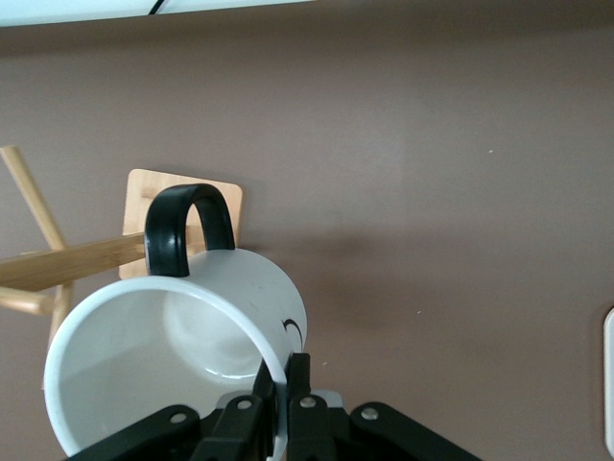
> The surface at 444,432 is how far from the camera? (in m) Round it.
Approximately 0.51 meters
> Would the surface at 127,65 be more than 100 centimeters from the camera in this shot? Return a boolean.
False
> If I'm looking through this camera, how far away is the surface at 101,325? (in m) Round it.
Approximately 0.15 meters
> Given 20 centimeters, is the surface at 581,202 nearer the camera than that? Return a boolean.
False
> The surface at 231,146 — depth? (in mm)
Approximately 495 millimeters
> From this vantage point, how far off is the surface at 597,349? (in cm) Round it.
Approximately 48 centimeters
